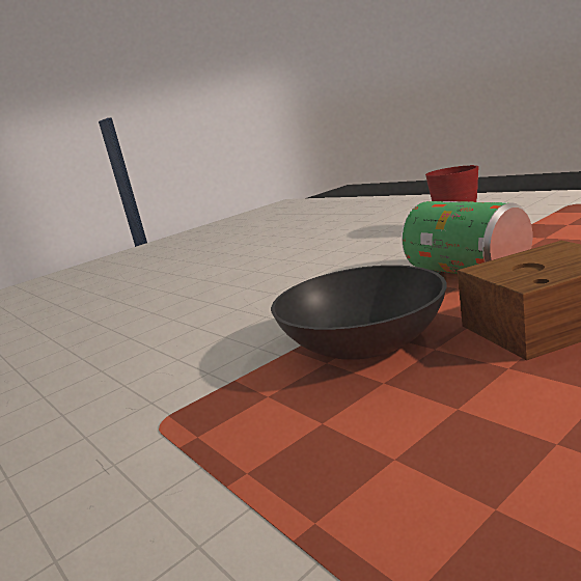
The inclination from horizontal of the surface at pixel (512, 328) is 90°.
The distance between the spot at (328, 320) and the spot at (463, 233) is 6.0 in.
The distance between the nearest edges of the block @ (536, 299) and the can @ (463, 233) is 1.9 in.
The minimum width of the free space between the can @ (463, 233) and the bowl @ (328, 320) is 2.7 in.
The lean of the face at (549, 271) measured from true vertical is 88°.
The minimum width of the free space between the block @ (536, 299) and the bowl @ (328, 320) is 0.4 in.
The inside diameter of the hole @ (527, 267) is 0.9 in.
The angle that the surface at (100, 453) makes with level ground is 0°.
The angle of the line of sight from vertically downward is 72°.
